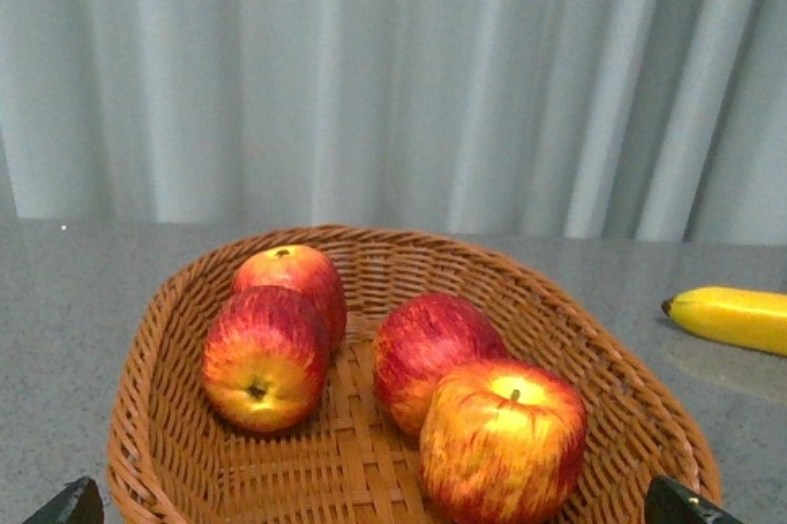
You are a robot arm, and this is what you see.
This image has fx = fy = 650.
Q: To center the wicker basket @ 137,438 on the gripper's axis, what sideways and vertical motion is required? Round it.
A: Move 7 cm left and 9 cm down.
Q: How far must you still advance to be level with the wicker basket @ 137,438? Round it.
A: 12 cm from the fingertips.
